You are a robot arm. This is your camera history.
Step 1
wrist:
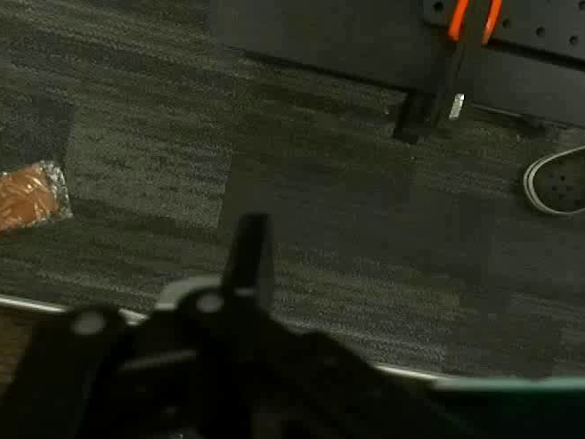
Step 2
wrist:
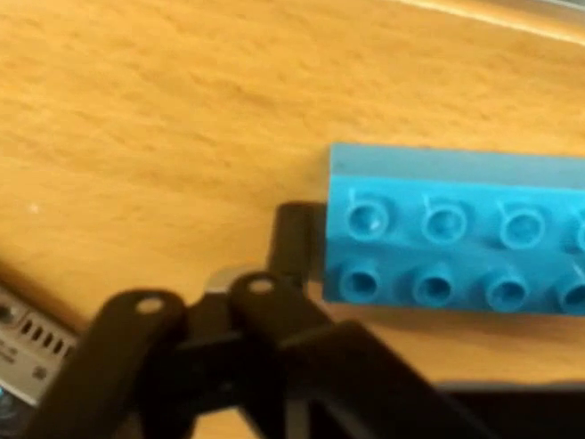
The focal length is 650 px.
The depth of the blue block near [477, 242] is 0.14 m.
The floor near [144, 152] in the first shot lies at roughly 1.38 m from the camera.
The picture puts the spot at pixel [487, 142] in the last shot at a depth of 0.16 m.
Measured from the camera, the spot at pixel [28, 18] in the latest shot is 0.15 m away.
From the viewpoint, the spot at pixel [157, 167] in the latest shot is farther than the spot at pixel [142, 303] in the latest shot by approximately 0.05 m.
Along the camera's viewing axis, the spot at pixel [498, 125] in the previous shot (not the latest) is 1.37 m out.
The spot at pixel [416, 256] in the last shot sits 0.14 m from the camera.
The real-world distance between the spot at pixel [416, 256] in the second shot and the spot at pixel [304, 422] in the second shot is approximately 0.05 m.
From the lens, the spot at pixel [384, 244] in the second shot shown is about 0.14 m away.
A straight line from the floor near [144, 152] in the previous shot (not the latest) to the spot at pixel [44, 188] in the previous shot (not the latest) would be 0.22 m long.
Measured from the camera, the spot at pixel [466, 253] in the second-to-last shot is 1.41 m away.
